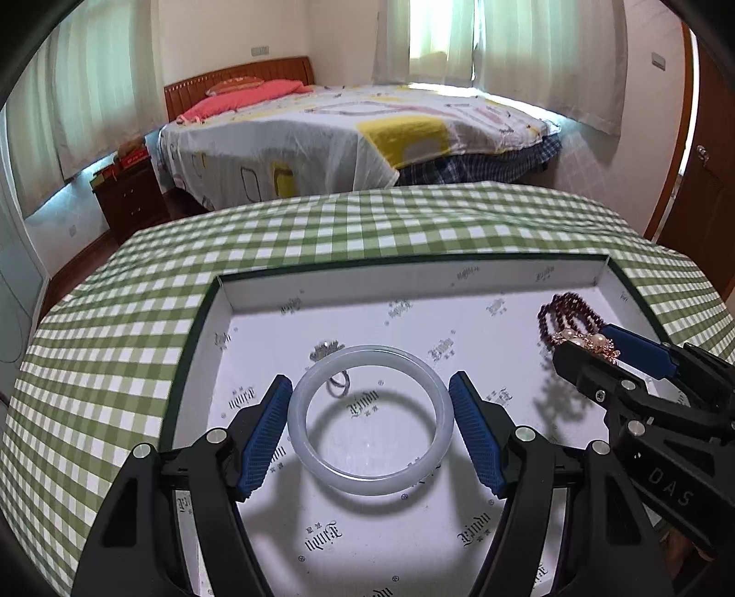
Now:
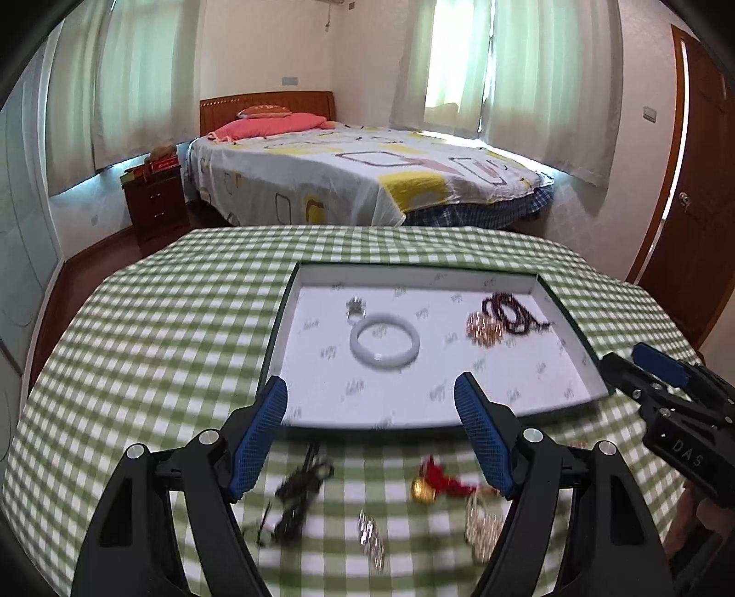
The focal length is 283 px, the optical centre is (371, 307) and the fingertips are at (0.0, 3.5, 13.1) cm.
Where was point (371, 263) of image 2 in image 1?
[348, 259]
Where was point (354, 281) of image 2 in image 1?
[318, 297]
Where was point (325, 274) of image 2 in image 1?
[268, 290]
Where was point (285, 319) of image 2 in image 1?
[198, 380]
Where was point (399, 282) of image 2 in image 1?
[397, 289]
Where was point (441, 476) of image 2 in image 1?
out of view
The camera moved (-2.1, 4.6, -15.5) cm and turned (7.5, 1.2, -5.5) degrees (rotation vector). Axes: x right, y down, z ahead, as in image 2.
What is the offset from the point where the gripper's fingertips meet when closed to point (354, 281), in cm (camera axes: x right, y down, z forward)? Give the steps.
In image 1: (318, 297)
Lens distortion: small
With the camera's turn undone = (318, 297) rotated by (-7.5, -1.2, 5.5) degrees = (311, 329)
Shift in y = 329 - 281 = 48 px
Pixels from centre = 329 - 307 = 22 px
Depth = (focal length * move down - pixels from centre * move ahead) / shift = (283 * 4.6 - 22 * (-15.5)) / 48 = (1301.8 - (-341)) / 48 = 1642.8 / 48 = 34.2 cm
Right of the camera = (x - centre x) * depth / focal length = (354 - 371) * 34.2 / 283 = -2.1 cm
Down from the camera = (y - centre y) * depth / focal length = (281 - 307) * 34.2 / 283 = -3.1 cm
Offset = (right, down, depth) - fingertips = (-2.1, -3.1, 34.2) - (0.0, 3.5, 13.1) = (-2.1, -6.6, 21.1) cm
Between the fingers? no
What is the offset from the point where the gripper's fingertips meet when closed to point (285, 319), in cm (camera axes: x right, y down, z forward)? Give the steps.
In image 1: (198, 380)
Lens distortion: too large to triangulate
Estimated depth ≈ 27.7 cm
Right of the camera ≈ -8.7 cm
Down from the camera ≈ 1.2 cm
Offset = (right, down, depth) - fingertips = (-8.7, 1.2, 27.7) - (0.0, 3.5, 13.1) = (-8.7, -2.3, 14.6) cm
Between the fingers? no
